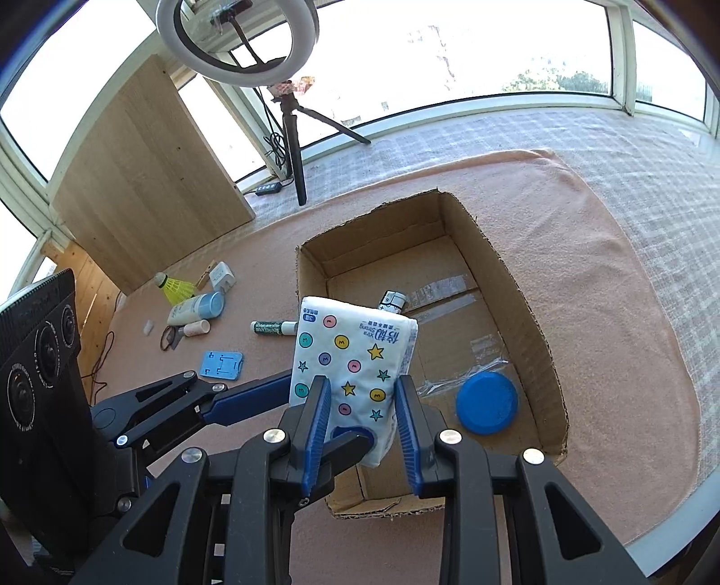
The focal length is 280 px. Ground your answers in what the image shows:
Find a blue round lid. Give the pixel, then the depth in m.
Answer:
(487, 402), 0.182 m

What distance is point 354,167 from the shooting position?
0.43 meters

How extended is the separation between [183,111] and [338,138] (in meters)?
0.31

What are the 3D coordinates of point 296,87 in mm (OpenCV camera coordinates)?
(-98, -341, 310)

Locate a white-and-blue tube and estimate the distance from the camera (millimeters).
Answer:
(198, 309), 358 millimeters

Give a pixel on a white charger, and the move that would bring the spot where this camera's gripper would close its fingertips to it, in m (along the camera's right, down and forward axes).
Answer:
[223, 276], offset (-0.209, -0.092, 0.250)

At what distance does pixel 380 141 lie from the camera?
0.45 meters

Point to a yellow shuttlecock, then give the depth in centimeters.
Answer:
(177, 287), 40.9 centimeters

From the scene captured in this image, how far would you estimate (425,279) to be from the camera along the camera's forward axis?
0.27 meters

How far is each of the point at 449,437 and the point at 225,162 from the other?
25.80 inches

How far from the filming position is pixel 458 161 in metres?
0.34

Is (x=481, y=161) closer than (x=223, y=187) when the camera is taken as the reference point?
Yes

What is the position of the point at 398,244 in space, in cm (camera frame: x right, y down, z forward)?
(3.9, -7.4, 28.9)

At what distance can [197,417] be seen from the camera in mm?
122

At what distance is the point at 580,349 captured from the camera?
0.19 m

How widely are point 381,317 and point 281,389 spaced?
0.221 ft

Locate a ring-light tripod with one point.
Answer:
(295, 148)

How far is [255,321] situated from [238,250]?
183 millimetres

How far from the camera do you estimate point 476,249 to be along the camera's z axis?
0.22 m

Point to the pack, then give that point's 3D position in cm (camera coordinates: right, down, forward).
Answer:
(353,356), at (-0.3, 1.8, 11.8)

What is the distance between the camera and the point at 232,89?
32.6 centimetres

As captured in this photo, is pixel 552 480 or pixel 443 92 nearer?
pixel 552 480

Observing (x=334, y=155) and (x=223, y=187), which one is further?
(x=334, y=155)
